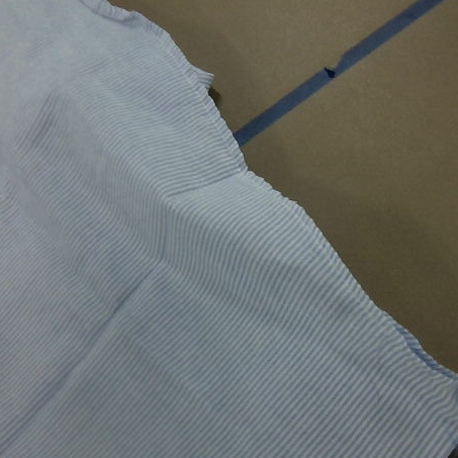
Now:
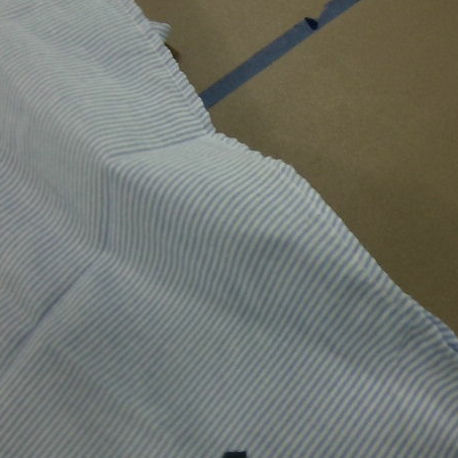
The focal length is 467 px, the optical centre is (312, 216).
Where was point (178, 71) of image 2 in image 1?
[219, 118]
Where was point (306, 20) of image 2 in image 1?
[325, 70]
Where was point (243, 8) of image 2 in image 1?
[273, 57]
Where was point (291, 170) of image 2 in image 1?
[302, 211]
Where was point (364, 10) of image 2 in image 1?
[374, 61]
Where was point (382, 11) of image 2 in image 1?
[389, 63]
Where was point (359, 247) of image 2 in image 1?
[349, 275]
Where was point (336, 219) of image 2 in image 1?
[333, 253]
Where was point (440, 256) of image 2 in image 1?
[421, 276]
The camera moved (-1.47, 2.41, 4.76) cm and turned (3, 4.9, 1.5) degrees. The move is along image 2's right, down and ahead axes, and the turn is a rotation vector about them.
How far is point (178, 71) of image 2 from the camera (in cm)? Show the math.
In image 1: (219, 118)
Lens distortion: small
Corrected for the turn = (219, 118) rotated by (-3, -4.9, -1.5) degrees = (175, 145)
Parallax in y = 145 − 71 = 74 px
Pixels from centre = 145 − 216 = -71 px
Depth = (focal length × move down − pixels from centre × move ahead) / parallax = (467 × 2.41 − (-71) × 4.76) / 74 = (1125.47 − (-337.96)) / 74 = 1463.43 / 74 = 19.8 cm
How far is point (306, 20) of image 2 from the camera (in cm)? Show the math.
In image 1: (325, 70)
Lens distortion: small
Corrected for the turn = (325, 70) rotated by (-3, -4.9, -1.5) degrees = (282, 96)
Parallax in y = 96 − 20 = 76 px
Pixels from centre = 96 − 216 = -120 px
Depth = (focal length × move down − pixels from centre × move ahead) / parallax = (467 × 2.41 − (-120) × 4.76) / 76 = (1125.47 − (-571.2)) / 76 = 1696.67 / 76 = 22.3 cm
